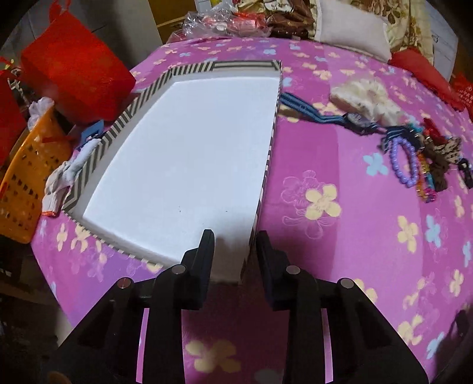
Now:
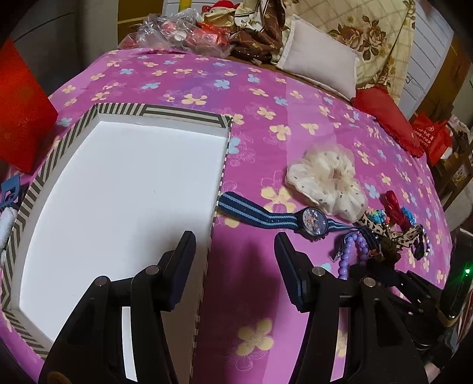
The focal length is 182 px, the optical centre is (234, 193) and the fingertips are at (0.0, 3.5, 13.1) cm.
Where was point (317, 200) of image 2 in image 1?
[357, 104]
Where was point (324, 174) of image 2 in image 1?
[360, 91]
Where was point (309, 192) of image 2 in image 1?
[349, 98]
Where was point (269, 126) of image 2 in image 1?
[313, 72]
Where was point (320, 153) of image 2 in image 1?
[355, 80]
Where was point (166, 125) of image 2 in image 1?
[229, 75]
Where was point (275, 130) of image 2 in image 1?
[318, 73]
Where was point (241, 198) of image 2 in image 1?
[298, 98]
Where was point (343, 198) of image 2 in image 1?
[380, 106]
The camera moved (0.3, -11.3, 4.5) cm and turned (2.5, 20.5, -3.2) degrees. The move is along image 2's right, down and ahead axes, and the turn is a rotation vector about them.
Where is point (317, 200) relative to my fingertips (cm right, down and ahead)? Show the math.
Match in image 1: (357, 104)
Lens distortion: too large to triangulate
Depth by eye ≈ 19.4 cm
Right of the camera ≈ 9.6 cm
Down from the camera ≈ 0.8 cm
From the fingertips = (right, down, depth) - fingertips = (9.6, 0.8, 19.4) - (0.0, 3.5, 13.1) = (9.6, -2.7, 6.3) cm
Between the fingers? no
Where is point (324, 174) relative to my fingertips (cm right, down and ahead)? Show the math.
Match in image 1: (360, 91)
Lens distortion: too large to triangulate
Depth by eye ≈ 21.4 cm
Right of the camera ≈ 11.7 cm
Down from the camera ≈ -2.4 cm
From the fingertips = (right, down, depth) - fingertips = (11.7, -2.4, 21.4) - (0.0, 3.5, 13.1) = (11.7, -5.9, 8.3) cm
Between the fingers? no
